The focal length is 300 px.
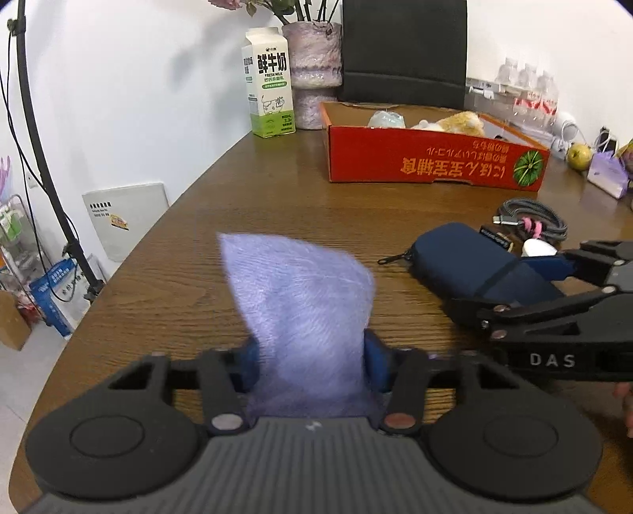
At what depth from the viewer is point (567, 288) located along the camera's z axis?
7.57 inches

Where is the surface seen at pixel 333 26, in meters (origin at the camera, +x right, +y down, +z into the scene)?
(0.037, -0.471, 0.447)

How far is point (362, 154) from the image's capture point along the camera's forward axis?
1.061 feet

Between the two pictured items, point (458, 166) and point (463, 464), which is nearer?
point (463, 464)

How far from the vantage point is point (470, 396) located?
0.065 metres

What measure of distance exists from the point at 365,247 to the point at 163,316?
0.170 m

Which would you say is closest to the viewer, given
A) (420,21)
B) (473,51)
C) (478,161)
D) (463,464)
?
(463,464)

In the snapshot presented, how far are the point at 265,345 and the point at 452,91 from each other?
1.990 feet

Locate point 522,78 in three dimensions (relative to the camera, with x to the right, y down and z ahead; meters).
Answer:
(0.519, -0.462, 0.489)

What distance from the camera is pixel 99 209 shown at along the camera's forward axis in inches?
35.32

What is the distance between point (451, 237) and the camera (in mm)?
208

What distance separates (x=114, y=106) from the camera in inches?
25.87

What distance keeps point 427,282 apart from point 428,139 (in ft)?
0.653

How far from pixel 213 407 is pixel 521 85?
0.837m

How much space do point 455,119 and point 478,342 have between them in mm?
382

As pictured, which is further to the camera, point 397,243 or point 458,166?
point 458,166

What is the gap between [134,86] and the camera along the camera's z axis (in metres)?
0.623

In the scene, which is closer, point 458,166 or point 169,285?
point 169,285

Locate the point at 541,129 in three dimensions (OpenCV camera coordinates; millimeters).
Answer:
(582, -345, 535)

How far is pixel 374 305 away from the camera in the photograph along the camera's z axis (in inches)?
7.77

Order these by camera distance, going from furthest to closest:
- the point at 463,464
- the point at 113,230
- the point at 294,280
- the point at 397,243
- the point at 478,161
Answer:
the point at 113,230, the point at 478,161, the point at 397,243, the point at 294,280, the point at 463,464

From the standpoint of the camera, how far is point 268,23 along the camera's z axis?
52.3 cm

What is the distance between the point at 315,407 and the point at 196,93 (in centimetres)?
80.1
